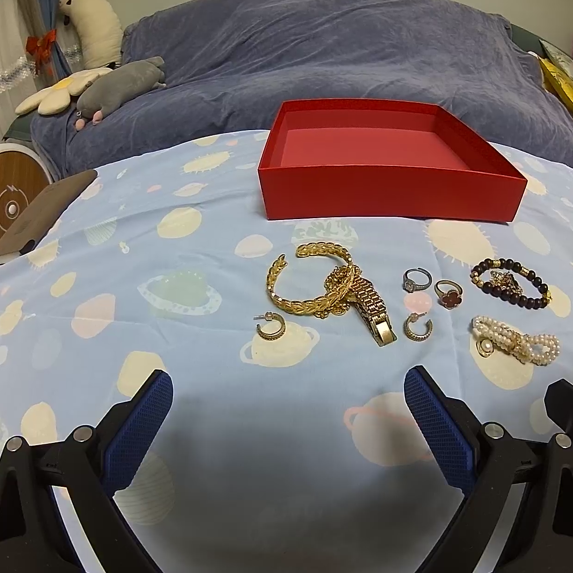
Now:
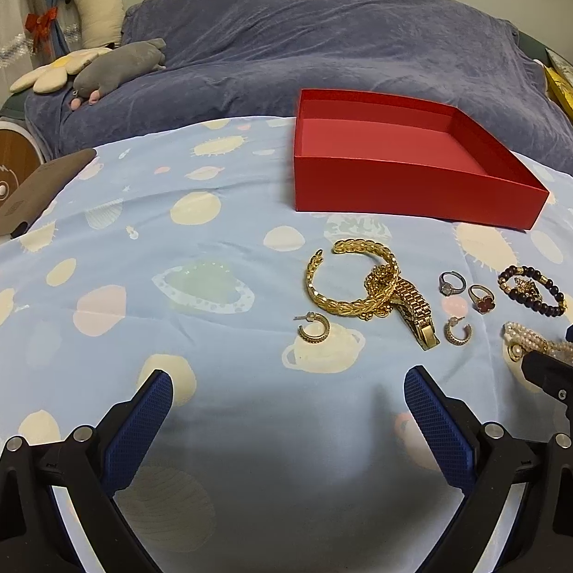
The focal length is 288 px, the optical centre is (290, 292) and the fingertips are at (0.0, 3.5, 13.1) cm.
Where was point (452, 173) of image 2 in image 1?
[427, 171]
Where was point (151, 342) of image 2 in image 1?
[133, 342]
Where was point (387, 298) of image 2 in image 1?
[341, 296]
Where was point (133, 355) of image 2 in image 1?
[117, 354]
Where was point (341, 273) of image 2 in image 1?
[305, 275]
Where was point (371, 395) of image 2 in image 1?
[322, 388]
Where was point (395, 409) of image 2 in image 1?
[344, 403]
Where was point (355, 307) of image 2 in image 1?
[308, 306]
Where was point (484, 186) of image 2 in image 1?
[461, 181]
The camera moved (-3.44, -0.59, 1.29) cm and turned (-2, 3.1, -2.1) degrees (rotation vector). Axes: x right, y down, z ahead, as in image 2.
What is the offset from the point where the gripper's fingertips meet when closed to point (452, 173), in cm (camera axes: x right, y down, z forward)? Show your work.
Same point in image 1: (427, 171)
Lens distortion: too large to triangulate
Depth by eye ~ 18.1 cm
Right of the camera ~ 12.4 cm
Down from the camera ~ -9.1 cm
From the fingertips = (right, down, depth) - fingertips = (12.4, -9.1, 18.1) - (0.0, 3.5, 13.1) = (12.4, -12.6, 5.0) cm
If I closed now, would that point be between the fingertips? no
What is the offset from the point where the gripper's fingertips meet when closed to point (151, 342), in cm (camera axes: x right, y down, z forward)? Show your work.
Same point in image 1: (133, 342)
Lens distortion: too large to triangulate
Depth by eye ~ 15.5 cm
Right of the camera ~ -8.3 cm
Down from the camera ~ 2.9 cm
From the fingertips = (right, down, depth) - fingertips = (-8.3, 2.9, 15.5) - (0.0, 3.5, 13.1) = (-8.3, -0.6, 2.4) cm
If I closed now, would that point be between the fingertips? no
